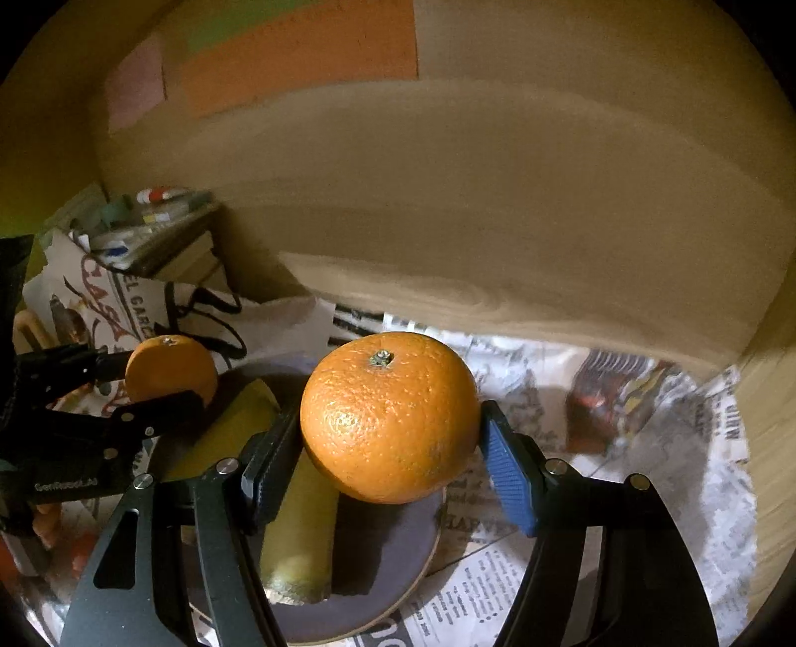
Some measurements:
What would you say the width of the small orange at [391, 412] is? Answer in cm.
6cm.
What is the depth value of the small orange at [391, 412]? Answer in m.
0.08m.
